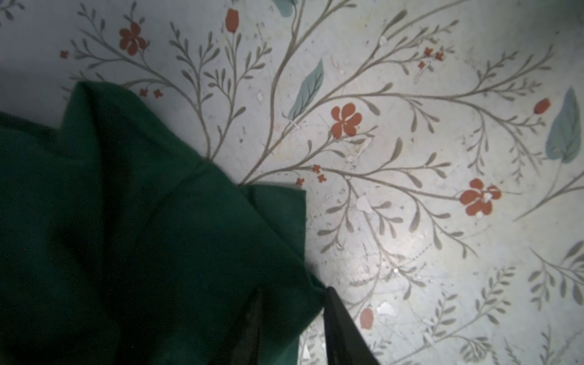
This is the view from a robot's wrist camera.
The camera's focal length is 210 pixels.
Q: does the gripper's pointing line pass within 4.6 centimeters of the dark green tee at (140, 248)
Reply YES or NO.
A: NO
Q: Estimate depth: the dark green tee at (140, 248). Roughly is fine.
A: about 9 centimeters
